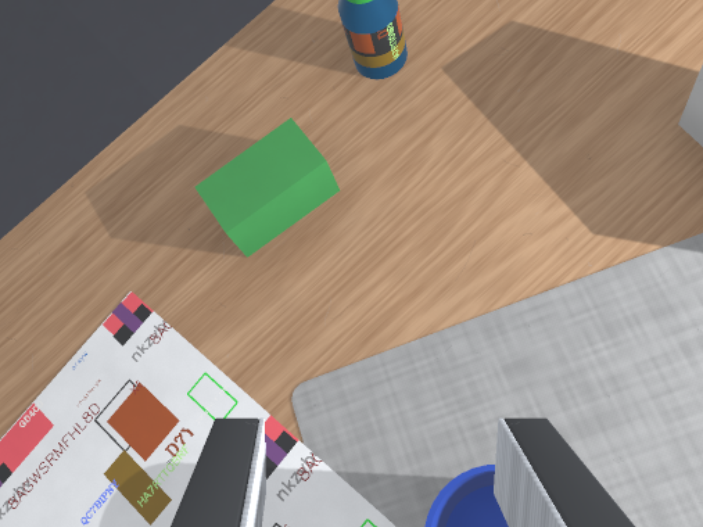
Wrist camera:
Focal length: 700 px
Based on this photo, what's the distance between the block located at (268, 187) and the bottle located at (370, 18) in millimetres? 139 mm
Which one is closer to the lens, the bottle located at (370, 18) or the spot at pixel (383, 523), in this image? the spot at pixel (383, 523)
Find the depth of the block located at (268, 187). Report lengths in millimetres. 487 mm
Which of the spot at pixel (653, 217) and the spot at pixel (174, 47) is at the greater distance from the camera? the spot at pixel (174, 47)
